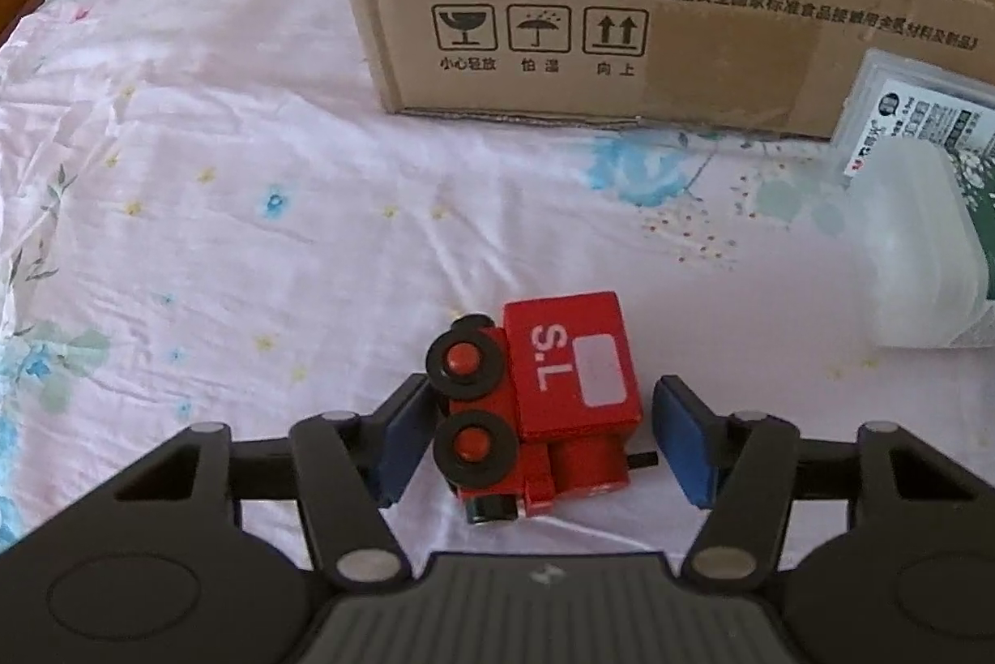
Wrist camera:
<question>The red toy train width?</question>
<answer>~4.5cm</answer>
<question>The red toy train is how far from the camera?</question>
<answer>~13.0cm</answer>
